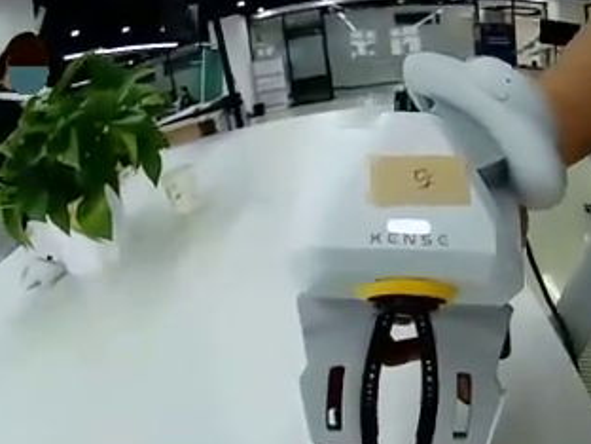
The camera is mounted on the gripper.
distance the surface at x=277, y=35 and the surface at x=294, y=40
305 millimeters.

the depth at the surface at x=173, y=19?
1649 millimeters.

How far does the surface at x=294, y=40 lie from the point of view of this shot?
6126 millimeters.

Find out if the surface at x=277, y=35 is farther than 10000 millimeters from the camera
No.

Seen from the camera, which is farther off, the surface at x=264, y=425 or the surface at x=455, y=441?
The surface at x=264, y=425.

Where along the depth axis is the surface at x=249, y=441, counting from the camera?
250 millimeters.

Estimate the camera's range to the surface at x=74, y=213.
524 millimeters.

